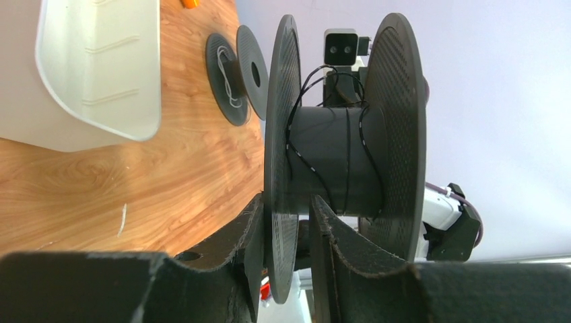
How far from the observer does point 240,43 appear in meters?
0.547

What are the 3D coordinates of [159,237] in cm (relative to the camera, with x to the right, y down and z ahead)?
(-15.5, 8.7, 34.3)

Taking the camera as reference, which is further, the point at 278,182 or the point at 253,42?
the point at 253,42

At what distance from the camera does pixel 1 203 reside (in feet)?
0.643

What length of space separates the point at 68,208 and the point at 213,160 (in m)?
0.277

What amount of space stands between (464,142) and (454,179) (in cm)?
10.7

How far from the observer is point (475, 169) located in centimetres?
80.9

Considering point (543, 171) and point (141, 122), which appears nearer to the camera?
point (141, 122)

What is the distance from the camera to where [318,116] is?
18.5 cm

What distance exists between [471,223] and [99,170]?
1.618 ft

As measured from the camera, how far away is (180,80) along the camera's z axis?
44.5 cm

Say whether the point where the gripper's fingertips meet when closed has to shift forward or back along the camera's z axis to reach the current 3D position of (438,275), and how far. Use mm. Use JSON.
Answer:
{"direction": "back", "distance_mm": 115}

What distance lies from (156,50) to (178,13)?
0.260 metres

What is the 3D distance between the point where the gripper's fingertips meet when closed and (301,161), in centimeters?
3.2

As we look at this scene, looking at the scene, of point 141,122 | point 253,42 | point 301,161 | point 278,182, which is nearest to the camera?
point 278,182

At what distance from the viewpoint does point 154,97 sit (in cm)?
25.2

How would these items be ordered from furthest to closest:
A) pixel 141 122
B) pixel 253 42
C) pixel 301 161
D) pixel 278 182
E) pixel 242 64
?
1. pixel 253 42
2. pixel 242 64
3. pixel 141 122
4. pixel 301 161
5. pixel 278 182

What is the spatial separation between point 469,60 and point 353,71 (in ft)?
1.969

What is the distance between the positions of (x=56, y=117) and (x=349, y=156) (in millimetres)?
178

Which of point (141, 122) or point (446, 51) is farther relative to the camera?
point (446, 51)

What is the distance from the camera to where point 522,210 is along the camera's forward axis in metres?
0.805

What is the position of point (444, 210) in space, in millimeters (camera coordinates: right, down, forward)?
(234, 70, 440)

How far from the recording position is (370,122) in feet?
0.584

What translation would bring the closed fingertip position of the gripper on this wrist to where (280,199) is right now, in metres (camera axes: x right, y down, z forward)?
(-0.004, 0.001, 0.004)

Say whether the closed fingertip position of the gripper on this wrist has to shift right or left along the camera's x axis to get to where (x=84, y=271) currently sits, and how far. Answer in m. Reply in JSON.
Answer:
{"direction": "left", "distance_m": 0.023}

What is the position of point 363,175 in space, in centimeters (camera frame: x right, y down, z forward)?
(4.3, 0.7, 17.1)

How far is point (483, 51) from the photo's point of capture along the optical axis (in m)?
0.756
